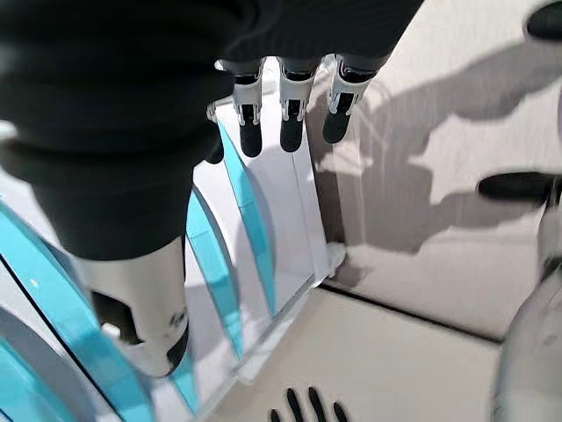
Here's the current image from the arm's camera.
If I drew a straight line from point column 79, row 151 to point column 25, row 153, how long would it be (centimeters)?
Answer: 0.8 cm
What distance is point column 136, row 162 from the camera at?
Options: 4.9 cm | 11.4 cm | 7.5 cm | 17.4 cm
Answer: 4.9 cm
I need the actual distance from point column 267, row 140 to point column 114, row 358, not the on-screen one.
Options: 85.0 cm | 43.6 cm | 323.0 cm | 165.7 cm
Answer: 43.6 cm
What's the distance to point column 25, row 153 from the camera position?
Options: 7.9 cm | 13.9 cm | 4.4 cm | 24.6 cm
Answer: 4.4 cm
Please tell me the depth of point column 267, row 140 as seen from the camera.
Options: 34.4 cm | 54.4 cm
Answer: 54.4 cm
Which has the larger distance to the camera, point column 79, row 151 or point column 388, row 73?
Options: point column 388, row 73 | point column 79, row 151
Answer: point column 388, row 73
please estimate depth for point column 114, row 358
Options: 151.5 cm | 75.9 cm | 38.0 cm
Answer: 38.0 cm
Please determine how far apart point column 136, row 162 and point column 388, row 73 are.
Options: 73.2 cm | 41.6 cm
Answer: 73.2 cm
